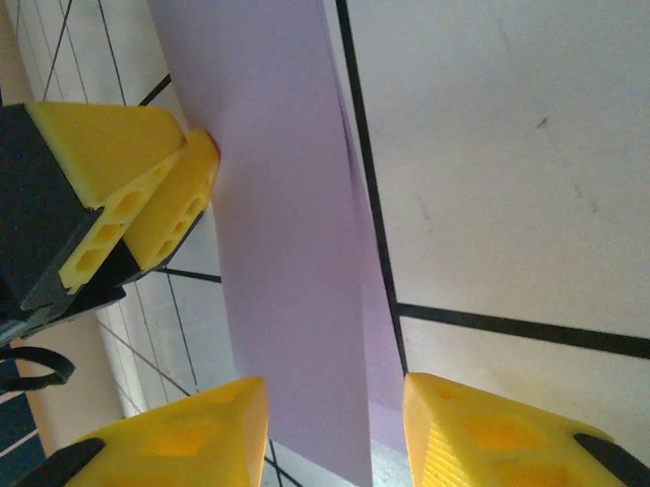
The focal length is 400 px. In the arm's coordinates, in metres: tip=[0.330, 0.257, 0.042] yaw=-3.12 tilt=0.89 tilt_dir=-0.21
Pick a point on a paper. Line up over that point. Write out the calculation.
Paper: at (285, 203)
Going straight down, the gripper lands at: (413, 352)
Offset right in the image ≈ -0.055 m
Offset up in the image ≈ 0.034 m
Image right, in the arm's axes = (cos(yaw), sin(yaw)) = (cos(-3.12), sin(-3.12)) = (-1.000, -0.022)
Image up, in the arm's axes = (-sin(yaw), cos(yaw)) = (0.022, -1.000)
Move = offset right · image right + offset up · image up = -0.055 · (-1.000, -0.022) + 0.034 · (0.022, -1.000) = (0.056, -0.033) m
New position = tip + move = (0.330, 0.257) + (0.056, -0.033) = (0.386, 0.224) m
Distance to move = √(0.056² + (-0.033)²) = 0.065 m
Lined up to begin with (within 0.02 m)? 0.065 ≥ 0.02, so no
